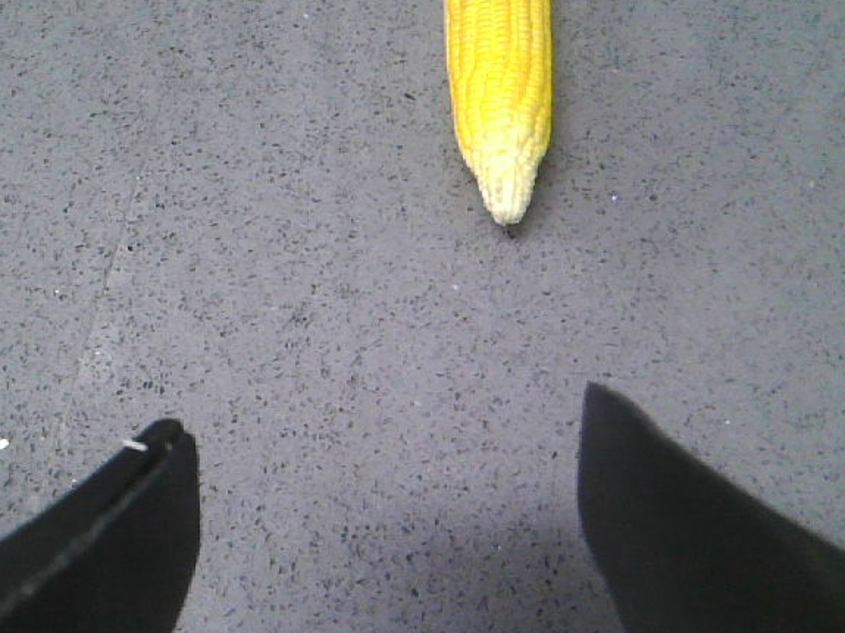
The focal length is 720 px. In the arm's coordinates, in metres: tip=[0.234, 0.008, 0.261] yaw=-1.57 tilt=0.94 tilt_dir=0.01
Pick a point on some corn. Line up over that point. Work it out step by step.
Corn: at (500, 56)
Going straight down, the gripper lands at: (410, 613)
Offset right in the picture ≈ 0.048 m
Offset up in the picture ≈ 0.213 m
Picture right, in the arm's axes = (cos(yaw), sin(yaw)) = (cos(-1.57), sin(-1.57)) = (0.001, -1.000)
Picture up, in the arm's axes = (-sin(yaw), cos(yaw)) = (1.000, 0.001)
Move = offset right * picture right + offset up * picture up = 0.048 * (0.001, -1.000) + 0.213 * (1.000, 0.001) = (0.213, -0.048) m
New position = tip + move = (0.234, 0.008) + (0.213, -0.048) = (0.447, -0.040) m
Length of the move = sqrt(0.213^2 + (-0.048)^2) = 0.218 m
Already lined up (within 0.02 m)? 0.218 >= 0.02, so no
